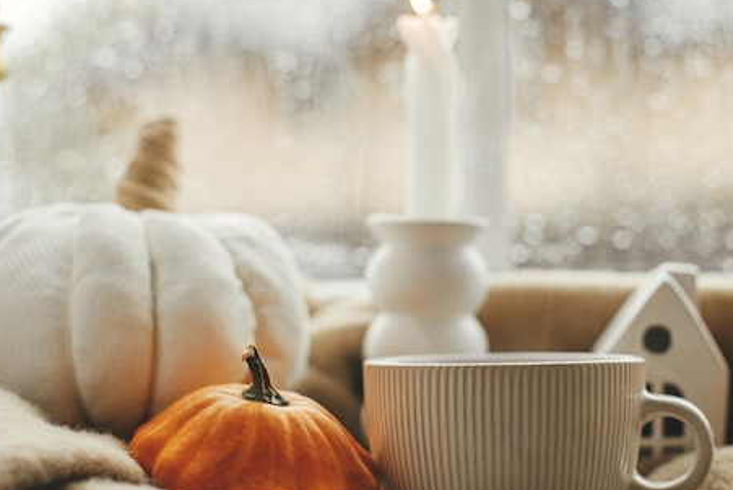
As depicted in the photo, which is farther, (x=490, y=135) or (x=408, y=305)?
(x=490, y=135)

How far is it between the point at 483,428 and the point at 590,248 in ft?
2.70

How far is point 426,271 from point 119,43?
722 mm

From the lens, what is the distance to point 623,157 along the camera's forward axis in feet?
4.19

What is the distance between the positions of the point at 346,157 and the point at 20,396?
0.75 m

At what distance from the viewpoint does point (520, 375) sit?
1.61ft

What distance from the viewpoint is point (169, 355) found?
63 centimetres

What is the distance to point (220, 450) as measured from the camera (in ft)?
1.62

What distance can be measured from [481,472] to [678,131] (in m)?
0.88

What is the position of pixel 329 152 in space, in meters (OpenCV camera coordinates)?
(-0.05, -0.13, 1.31)

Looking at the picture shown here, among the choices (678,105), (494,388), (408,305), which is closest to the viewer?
(494,388)

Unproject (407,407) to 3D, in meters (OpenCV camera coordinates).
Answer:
(0.02, 0.09, 0.52)

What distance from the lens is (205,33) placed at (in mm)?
1325

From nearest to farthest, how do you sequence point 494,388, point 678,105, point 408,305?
point 494,388
point 408,305
point 678,105

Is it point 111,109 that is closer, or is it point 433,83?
point 433,83

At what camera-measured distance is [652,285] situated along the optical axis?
78 cm

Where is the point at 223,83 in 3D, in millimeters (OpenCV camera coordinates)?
(-193, -217, 1320)

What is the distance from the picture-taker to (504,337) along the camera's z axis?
960mm

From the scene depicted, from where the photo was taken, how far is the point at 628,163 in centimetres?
127

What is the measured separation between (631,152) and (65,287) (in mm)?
852

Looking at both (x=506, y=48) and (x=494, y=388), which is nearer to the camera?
(x=494, y=388)

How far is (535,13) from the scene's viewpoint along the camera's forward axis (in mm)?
1309

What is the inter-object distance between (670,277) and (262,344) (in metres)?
0.35
